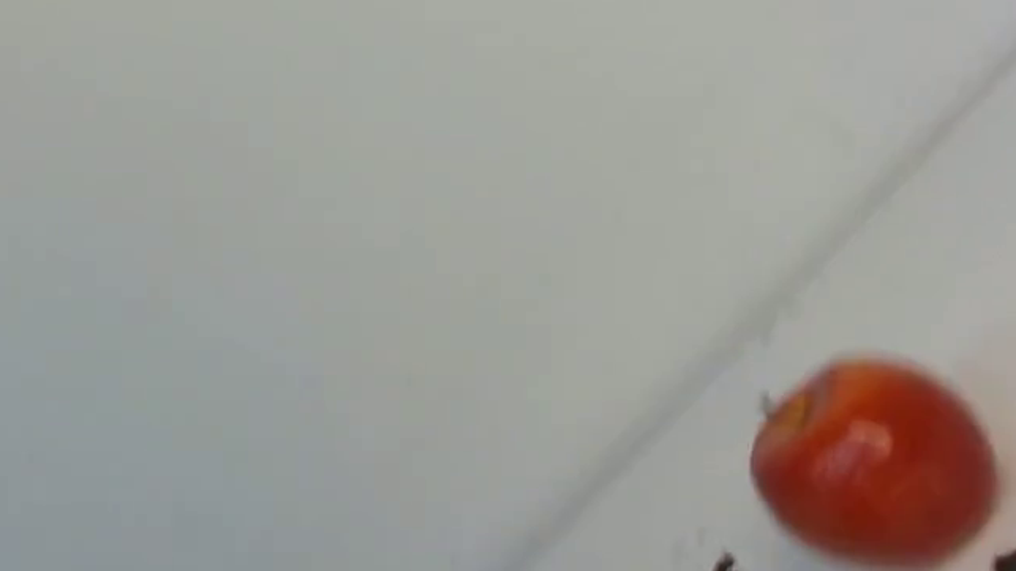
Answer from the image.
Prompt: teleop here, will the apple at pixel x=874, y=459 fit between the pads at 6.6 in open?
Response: Yes

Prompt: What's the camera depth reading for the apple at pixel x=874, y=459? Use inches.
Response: Approximately 19.2 in

